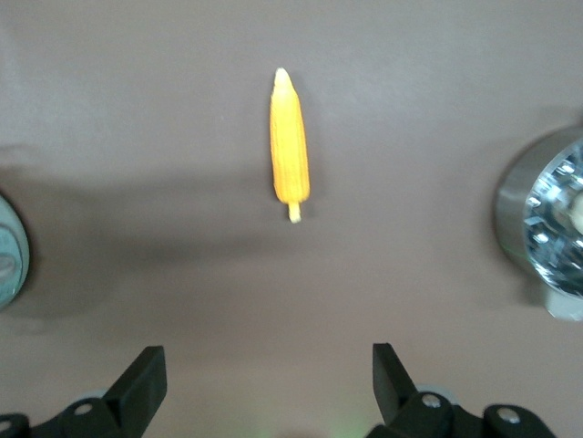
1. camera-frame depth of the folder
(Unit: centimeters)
I can't see the folder here.
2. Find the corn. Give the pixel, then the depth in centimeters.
(290, 145), 48.1 centimetres
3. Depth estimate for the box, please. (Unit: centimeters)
I don't see any box in this image.
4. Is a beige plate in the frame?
no
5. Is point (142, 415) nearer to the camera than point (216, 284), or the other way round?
From the camera's viewpoint, the closer of point (216, 284) and point (142, 415) is point (142, 415).
